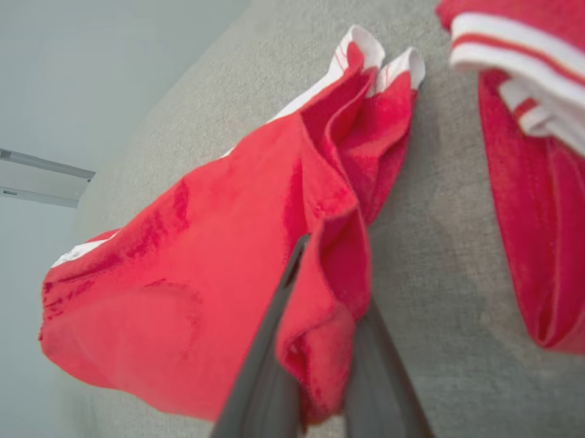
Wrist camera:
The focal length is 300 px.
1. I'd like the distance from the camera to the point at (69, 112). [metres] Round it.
0.78 metres.
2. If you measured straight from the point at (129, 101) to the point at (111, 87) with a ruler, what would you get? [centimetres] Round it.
5 centimetres.
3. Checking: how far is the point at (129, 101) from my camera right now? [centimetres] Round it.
76 centimetres.
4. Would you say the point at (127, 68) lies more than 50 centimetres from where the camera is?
Yes.
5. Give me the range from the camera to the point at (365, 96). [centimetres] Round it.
14 centimetres.
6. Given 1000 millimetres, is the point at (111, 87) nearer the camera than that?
Yes.
